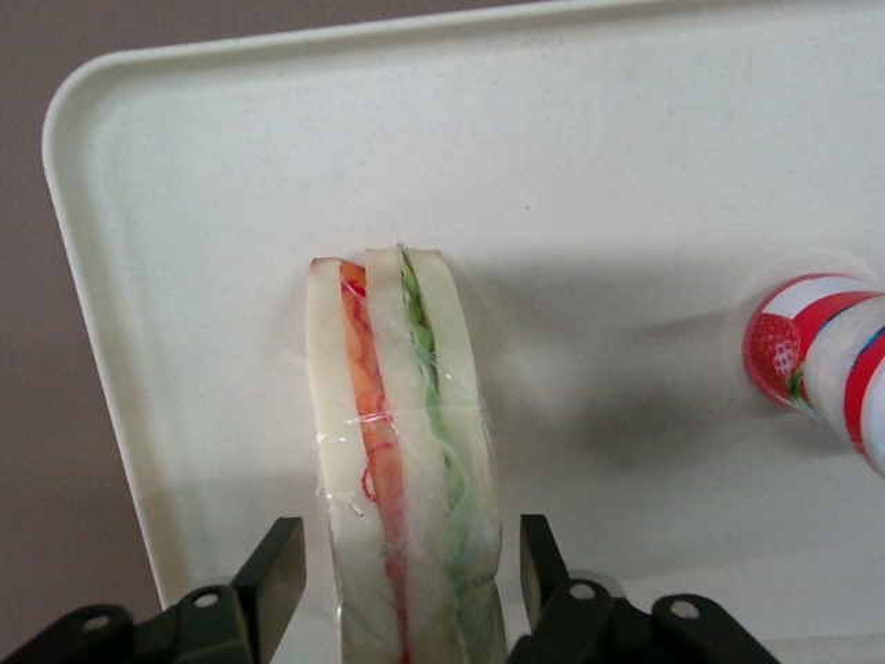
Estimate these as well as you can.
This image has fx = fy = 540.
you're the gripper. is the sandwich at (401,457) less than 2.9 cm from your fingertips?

no

